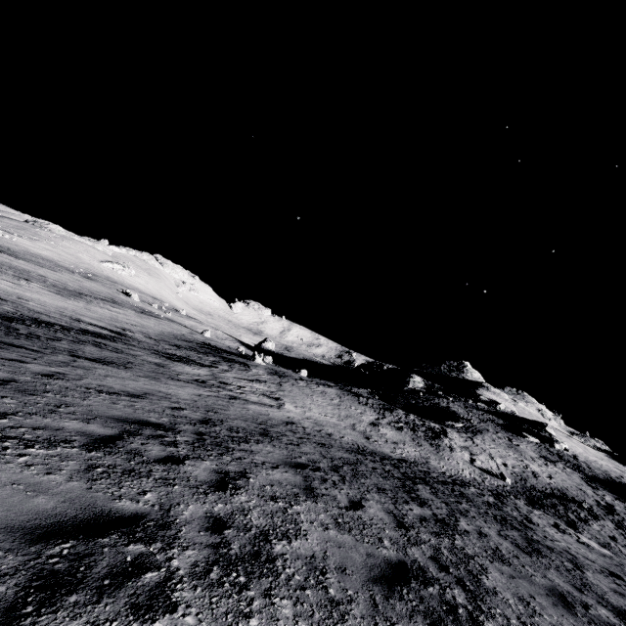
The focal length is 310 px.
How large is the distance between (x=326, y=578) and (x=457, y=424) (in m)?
38.1

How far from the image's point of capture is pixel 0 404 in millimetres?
5301

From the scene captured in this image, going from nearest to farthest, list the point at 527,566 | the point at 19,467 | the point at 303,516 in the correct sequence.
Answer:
1. the point at 19,467
2. the point at 303,516
3. the point at 527,566

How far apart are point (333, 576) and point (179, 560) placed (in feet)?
6.43

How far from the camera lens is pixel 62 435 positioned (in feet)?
16.5

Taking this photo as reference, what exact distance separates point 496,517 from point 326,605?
10450 millimetres

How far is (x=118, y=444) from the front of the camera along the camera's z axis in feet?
18.1

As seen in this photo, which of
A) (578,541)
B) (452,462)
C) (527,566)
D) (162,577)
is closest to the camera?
(162,577)

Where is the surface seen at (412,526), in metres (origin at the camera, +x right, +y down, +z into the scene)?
(2.21, 4.75, 6.95)

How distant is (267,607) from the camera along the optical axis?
10.00 feet

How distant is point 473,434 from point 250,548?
120ft

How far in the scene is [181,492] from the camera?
15.3 ft

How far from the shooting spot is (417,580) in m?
4.68

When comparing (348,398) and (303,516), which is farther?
(348,398)

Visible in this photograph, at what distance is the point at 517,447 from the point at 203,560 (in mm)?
40645

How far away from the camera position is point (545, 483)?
2303 centimetres

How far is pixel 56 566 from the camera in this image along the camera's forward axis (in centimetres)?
263

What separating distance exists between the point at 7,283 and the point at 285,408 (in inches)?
844

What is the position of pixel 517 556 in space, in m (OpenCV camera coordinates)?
(5.01, 5.94, 7.65)

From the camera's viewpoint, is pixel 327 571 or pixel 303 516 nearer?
pixel 327 571

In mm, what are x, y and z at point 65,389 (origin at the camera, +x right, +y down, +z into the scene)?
(-5808, 1799, 7332)

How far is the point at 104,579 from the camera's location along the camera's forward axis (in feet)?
8.79

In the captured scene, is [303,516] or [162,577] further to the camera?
[303,516]
